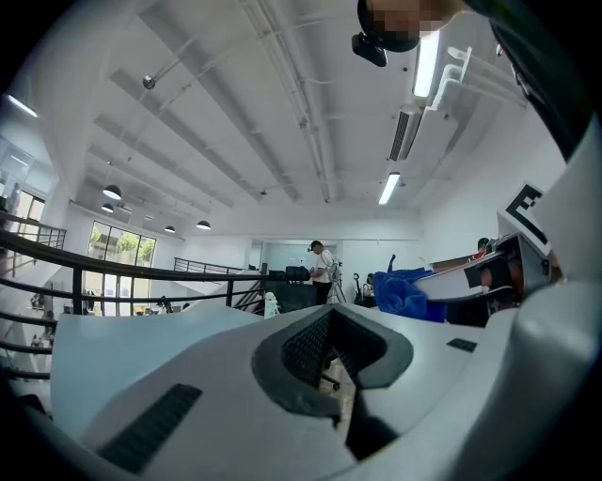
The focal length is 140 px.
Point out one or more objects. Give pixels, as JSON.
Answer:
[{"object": "cloth", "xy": [402, 291]}]

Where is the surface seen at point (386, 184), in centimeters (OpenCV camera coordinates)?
(177.0, -104.0, 249.7)

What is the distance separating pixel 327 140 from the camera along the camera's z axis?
227.6 centimetres

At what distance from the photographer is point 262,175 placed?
3925 millimetres

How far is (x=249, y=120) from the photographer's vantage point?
2.151 metres

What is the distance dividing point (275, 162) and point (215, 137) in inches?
60.96

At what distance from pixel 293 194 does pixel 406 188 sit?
3.428m

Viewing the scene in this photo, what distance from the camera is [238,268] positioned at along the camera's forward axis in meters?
5.072

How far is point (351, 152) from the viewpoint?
260.7cm

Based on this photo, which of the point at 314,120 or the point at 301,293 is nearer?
the point at 301,293

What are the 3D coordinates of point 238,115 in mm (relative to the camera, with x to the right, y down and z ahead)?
(-1086, -2187, 1963)

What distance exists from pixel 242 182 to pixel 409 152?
4391 mm

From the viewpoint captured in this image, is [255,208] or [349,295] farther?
[255,208]

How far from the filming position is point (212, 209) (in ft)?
18.628

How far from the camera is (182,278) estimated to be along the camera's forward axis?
957 mm

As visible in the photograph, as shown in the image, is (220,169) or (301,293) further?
(220,169)

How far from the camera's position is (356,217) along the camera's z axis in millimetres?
4195

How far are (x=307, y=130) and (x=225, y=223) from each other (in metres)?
4.931
